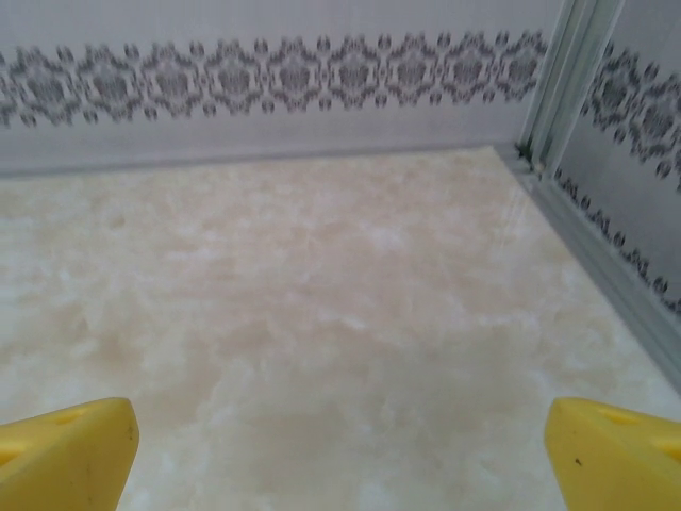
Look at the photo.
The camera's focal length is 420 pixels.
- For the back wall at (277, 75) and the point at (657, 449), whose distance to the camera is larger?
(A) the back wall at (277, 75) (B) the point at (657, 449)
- (A) the back wall at (277, 75)
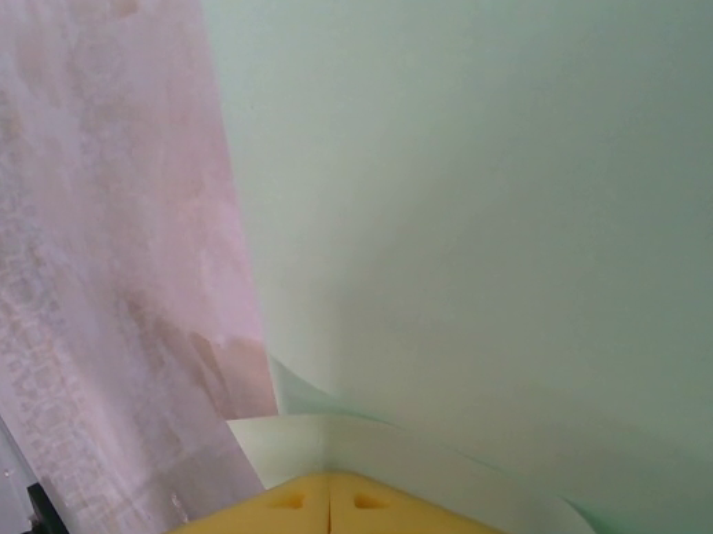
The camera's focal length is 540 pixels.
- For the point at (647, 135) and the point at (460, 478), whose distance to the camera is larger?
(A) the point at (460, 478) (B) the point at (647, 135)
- (A) the point at (460, 478)
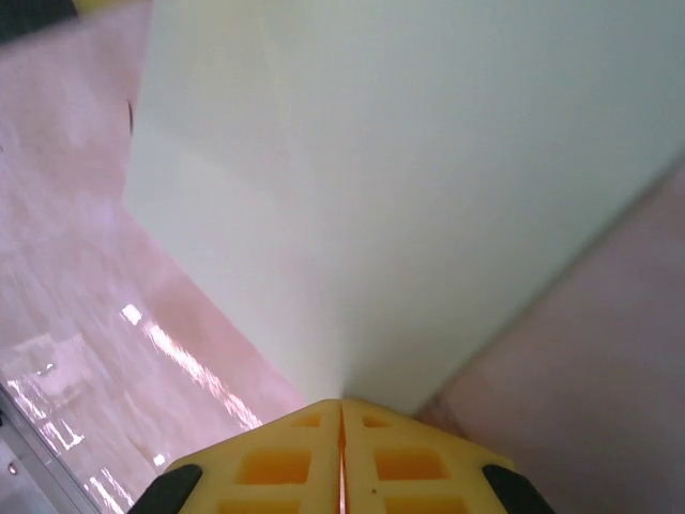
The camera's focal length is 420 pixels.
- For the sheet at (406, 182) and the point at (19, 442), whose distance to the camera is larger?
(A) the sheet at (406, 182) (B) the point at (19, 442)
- (B) the point at (19, 442)
